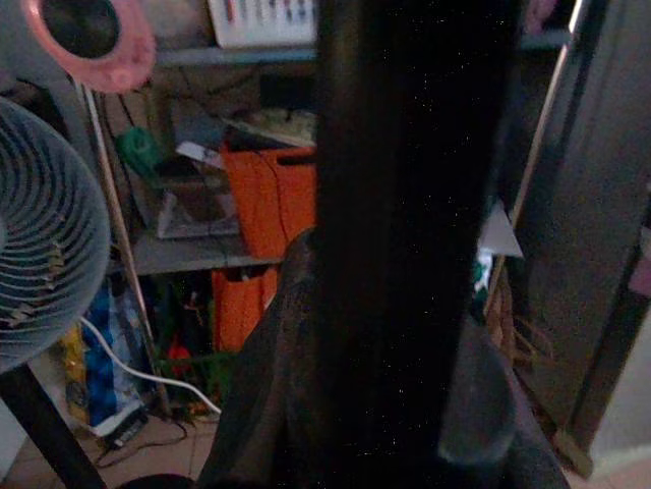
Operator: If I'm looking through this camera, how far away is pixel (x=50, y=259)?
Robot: Pixel (x=50, y=259) sits about 413 mm away.
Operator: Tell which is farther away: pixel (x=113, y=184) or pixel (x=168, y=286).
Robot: Pixel (x=168, y=286) is the farther one.
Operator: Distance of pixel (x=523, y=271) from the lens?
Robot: That's 899 mm.
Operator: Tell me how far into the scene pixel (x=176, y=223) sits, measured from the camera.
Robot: About 862 mm from the camera.
